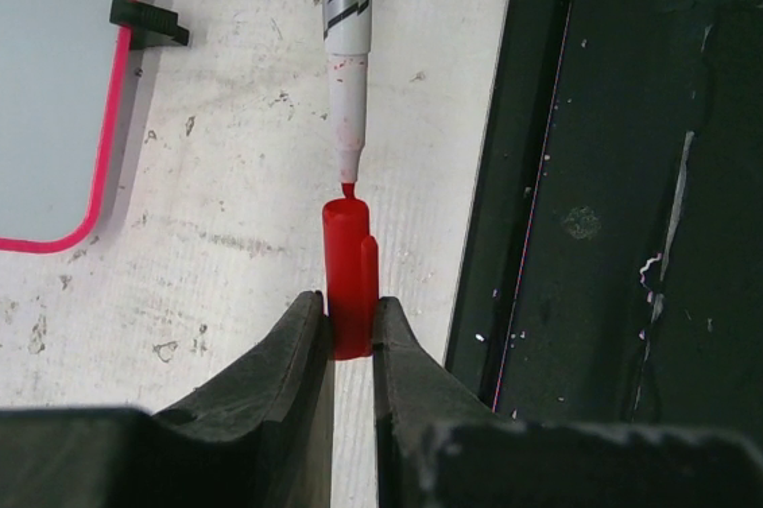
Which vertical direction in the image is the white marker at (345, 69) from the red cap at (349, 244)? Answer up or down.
Up.
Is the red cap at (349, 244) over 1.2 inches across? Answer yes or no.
No.
